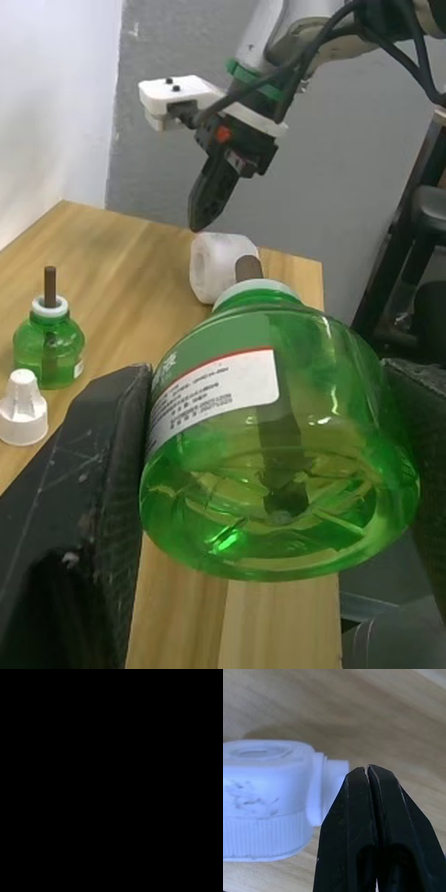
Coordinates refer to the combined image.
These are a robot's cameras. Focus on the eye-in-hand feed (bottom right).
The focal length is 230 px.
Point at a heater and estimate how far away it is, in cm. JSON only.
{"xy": [250, 796], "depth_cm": 8.3}
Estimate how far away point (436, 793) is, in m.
0.15
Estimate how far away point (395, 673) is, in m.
0.13
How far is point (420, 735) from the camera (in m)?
0.14
